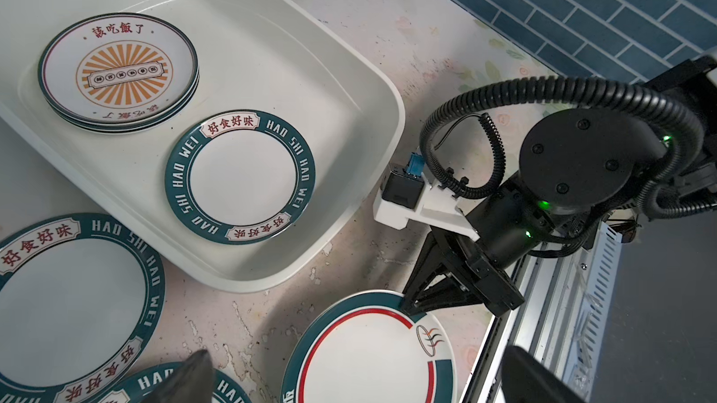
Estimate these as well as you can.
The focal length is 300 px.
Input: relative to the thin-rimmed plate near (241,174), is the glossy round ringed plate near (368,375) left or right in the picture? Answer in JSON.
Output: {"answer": "right"}
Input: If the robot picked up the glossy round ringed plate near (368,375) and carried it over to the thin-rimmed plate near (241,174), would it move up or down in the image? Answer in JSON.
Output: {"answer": "up"}
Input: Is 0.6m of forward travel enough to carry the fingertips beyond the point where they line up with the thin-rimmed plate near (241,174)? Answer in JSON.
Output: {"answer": true}
